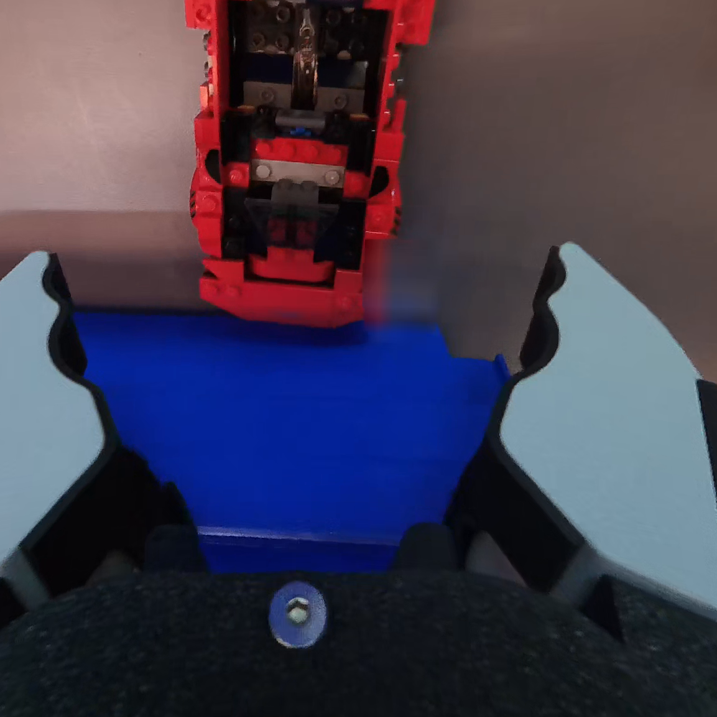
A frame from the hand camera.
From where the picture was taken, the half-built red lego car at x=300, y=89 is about 0.149 metres away.
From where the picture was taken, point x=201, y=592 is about 0.055 metres away.
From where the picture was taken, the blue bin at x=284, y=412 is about 0.167 metres away.
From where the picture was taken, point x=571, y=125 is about 0.168 metres away.
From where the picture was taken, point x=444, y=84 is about 0.157 metres away.
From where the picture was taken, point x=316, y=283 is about 0.178 metres away.
